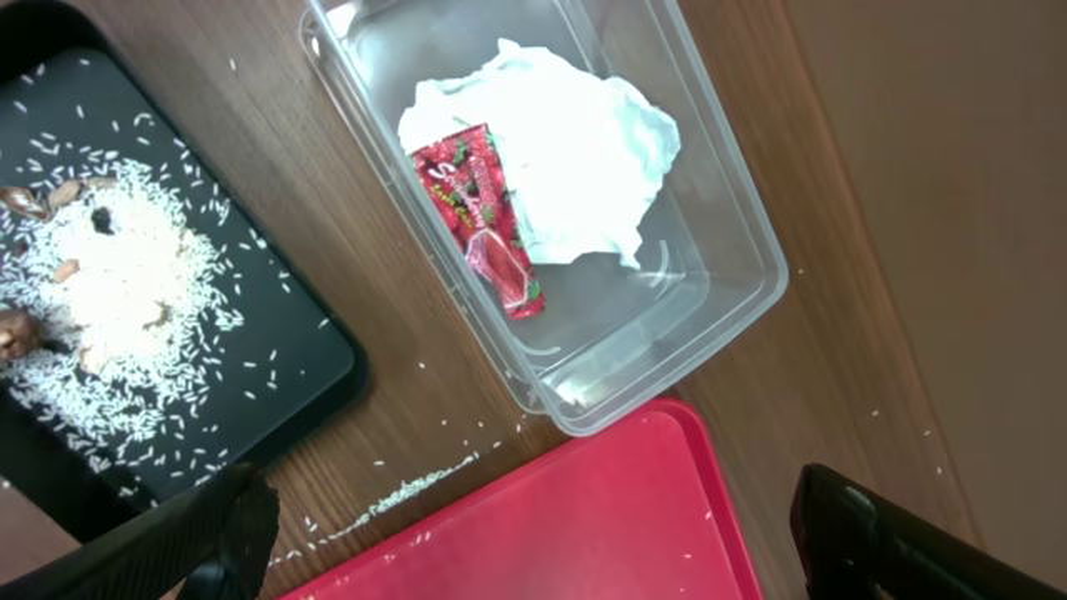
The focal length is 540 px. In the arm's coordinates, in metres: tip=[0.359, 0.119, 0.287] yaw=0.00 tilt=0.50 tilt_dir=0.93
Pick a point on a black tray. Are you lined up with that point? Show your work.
Black tray: pixel (50, 35)
Where the gripper would land: (400, 323)
Error right in the picture ~ -0.195 m
Error up in the picture ~ 0.172 m
Picture right, in the arm's axes = (cos(yaw), sin(yaw)) = (cos(0.00), sin(0.00)) = (1.000, 0.000)
Picture up, in the arm's axes = (-sin(yaw), cos(yaw)) = (0.000, 1.000)
Move = error right * picture right + error up * picture up = -0.195 * (1.000, 0.000) + 0.172 * (0.000, 1.000) = (-0.195, 0.172) m
New position = tip + move = (0.359, 0.119) + (-0.195, 0.172) = (0.164, 0.291) m
Distance to move = sqrt((-0.195)**2 + 0.172**2) = 0.260 m
Lined up (within 0.02 m)? 0.260 >= 0.02, so no
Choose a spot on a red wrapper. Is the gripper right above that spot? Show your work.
Red wrapper: pixel (457, 164)
Where the gripper would land: (400, 323)
Error right in the picture ~ 0.034 m
Error up in the picture ~ 0.107 m
Picture right, in the arm's axes = (cos(yaw), sin(yaw)) = (cos(0.00), sin(0.00)) = (1.000, 0.000)
Picture up, in the arm's axes = (-sin(yaw), cos(yaw)) = (0.000, 1.000)
Move = error right * picture right + error up * picture up = 0.034 * (1.000, 0.000) + 0.107 * (0.000, 1.000) = (0.034, 0.107) m
New position = tip + move = (0.359, 0.119) + (0.034, 0.107) = (0.393, 0.226) m
Distance to move = sqrt(0.034**2 + 0.107**2) = 0.112 m
Lined up (within 0.02 m)? 0.112 >= 0.02, so no
